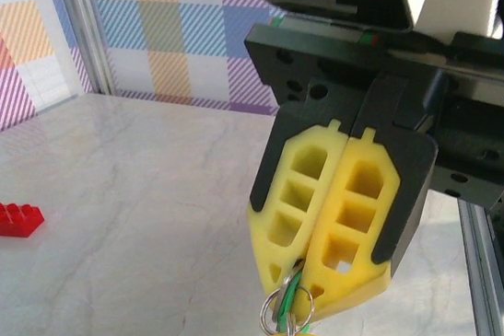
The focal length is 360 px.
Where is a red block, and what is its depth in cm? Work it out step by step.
Position in the image: (18, 219)
Edges: (22, 204), (22, 237)
Size in the image = 237 - 204 = 33 px
True size ≈ 3.7 cm
Distance = focal length × true size / size in the image = 360 × 3.7 / 33 = 40.4 cm
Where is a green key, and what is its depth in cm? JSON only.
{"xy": [290, 302], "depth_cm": 11.3}
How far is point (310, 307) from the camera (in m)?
0.113
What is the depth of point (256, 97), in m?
0.727
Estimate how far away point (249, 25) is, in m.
0.652
